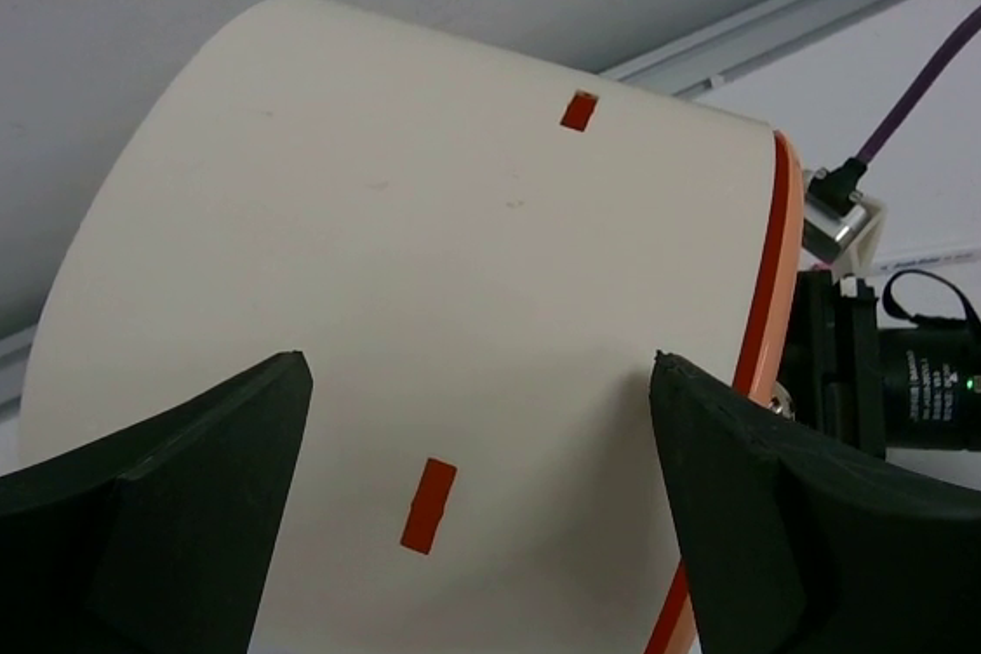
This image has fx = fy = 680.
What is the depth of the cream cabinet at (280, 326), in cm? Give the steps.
Physical span ≈ 14.8 cm
Edge pixels: (62, 265), (651, 430)
Apparent span = √((651 - 62)² + (430 - 265)²) = 612 px
Depth = focal length · physical span / apparent span = 680 · 14.8 / 612 = 16.4 cm
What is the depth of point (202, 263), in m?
0.163
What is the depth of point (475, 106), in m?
0.182
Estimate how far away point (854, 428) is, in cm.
29.3
